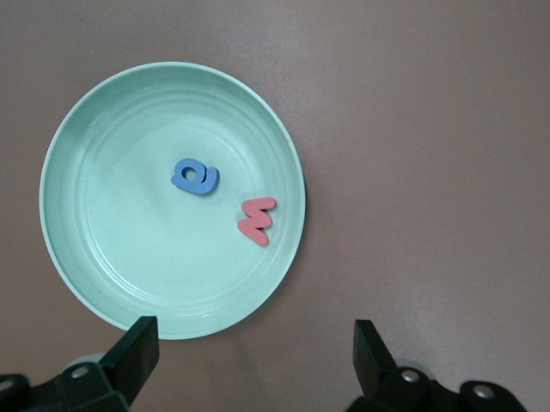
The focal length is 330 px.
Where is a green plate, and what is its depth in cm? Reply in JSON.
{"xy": [103, 283], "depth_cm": 25.8}
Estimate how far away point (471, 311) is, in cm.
24.5
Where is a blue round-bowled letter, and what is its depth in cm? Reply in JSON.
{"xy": [196, 177], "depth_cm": 25.2}
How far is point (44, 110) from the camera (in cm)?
27.6
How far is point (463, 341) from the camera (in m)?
0.246
